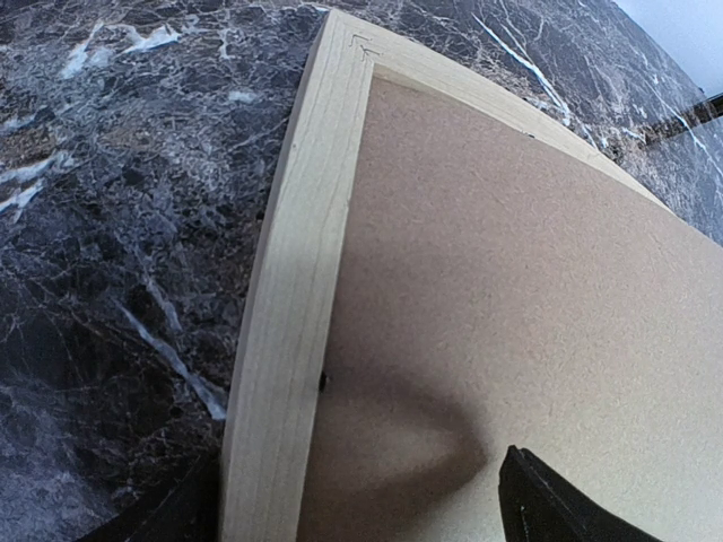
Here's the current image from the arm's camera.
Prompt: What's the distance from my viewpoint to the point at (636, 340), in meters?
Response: Roughly 0.151 meters.

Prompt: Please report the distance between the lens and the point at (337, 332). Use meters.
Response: That's 0.102 meters.

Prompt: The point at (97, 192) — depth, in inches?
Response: It's roughly 3.8 inches from the lens.

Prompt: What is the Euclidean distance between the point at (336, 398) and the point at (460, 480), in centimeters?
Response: I get 5.0 centimeters.

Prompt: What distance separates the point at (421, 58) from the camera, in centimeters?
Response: That's 12.5 centimeters.

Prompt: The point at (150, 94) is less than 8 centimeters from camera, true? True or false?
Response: false

